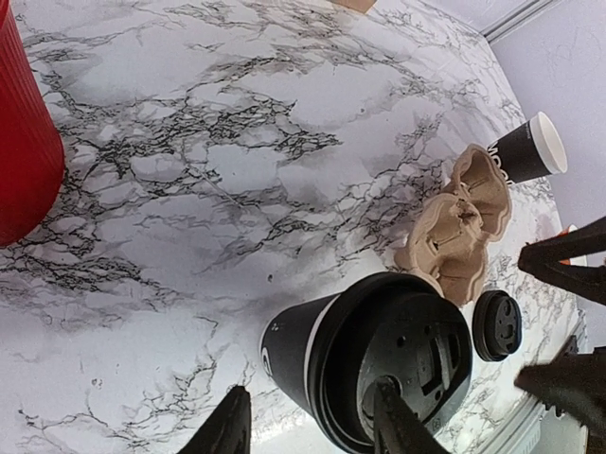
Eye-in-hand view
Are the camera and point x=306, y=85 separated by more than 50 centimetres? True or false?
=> false
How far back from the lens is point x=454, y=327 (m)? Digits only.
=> 0.134
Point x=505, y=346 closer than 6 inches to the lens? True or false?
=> false
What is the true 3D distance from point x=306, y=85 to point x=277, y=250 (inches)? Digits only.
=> 6.5
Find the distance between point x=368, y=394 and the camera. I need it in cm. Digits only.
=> 10.8
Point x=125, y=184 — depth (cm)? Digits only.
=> 19.6
